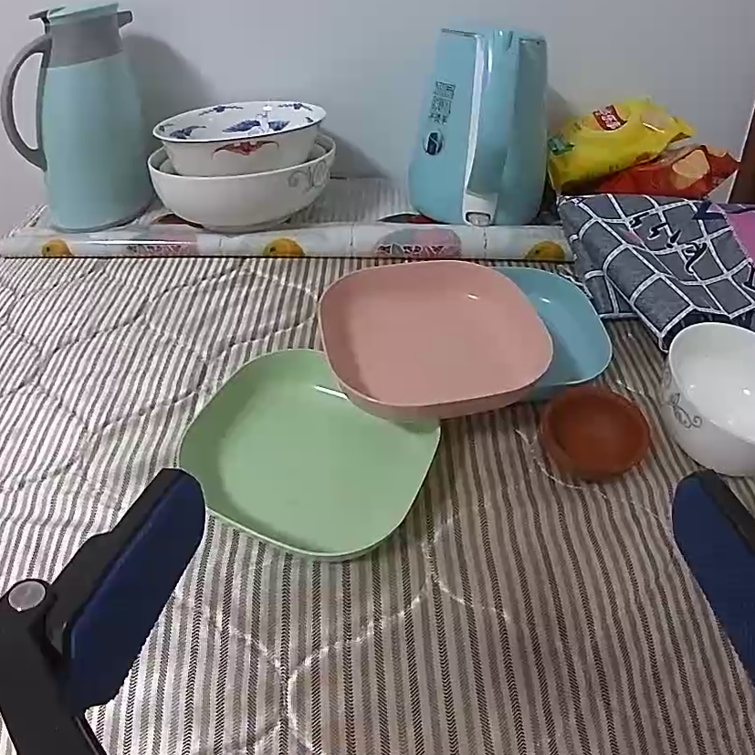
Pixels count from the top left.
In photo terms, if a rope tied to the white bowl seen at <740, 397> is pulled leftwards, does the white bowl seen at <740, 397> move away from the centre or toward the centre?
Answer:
Toward the centre.
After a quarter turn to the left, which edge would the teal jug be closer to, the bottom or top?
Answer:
Bottom.
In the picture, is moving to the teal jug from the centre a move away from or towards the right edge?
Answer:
Away from.
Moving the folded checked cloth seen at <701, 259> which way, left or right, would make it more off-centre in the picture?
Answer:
Right.
